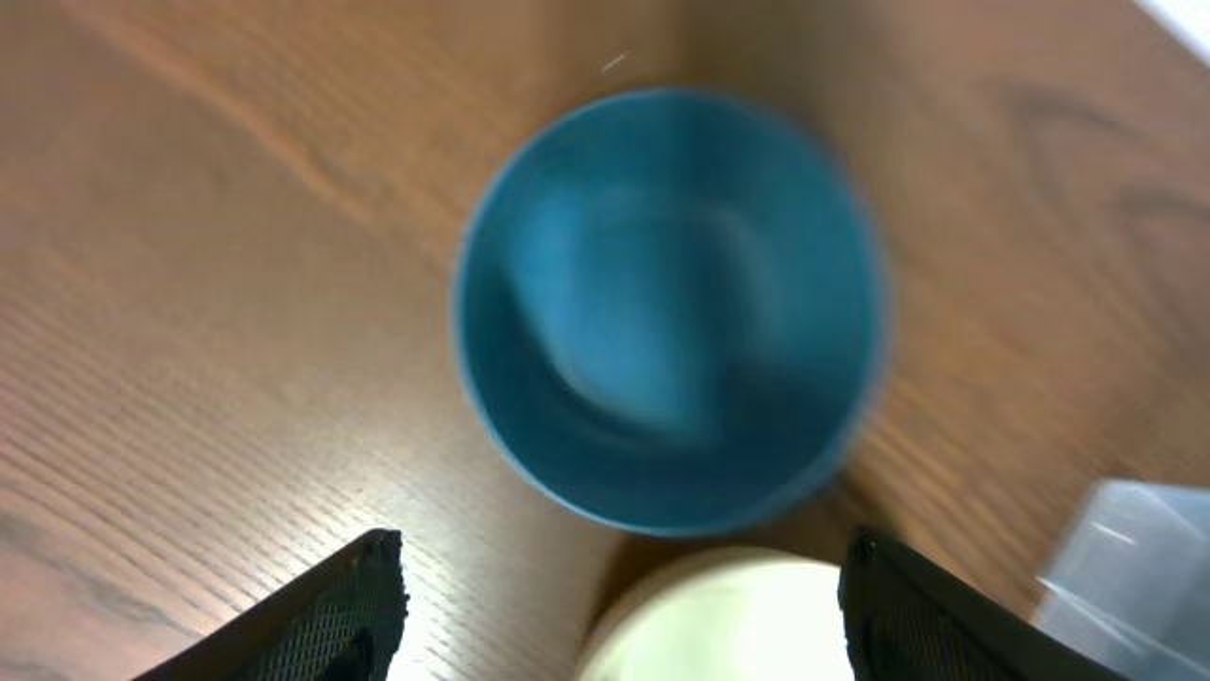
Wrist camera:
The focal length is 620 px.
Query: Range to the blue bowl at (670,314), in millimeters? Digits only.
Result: 296
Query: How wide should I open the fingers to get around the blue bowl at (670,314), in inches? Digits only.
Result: 6.8
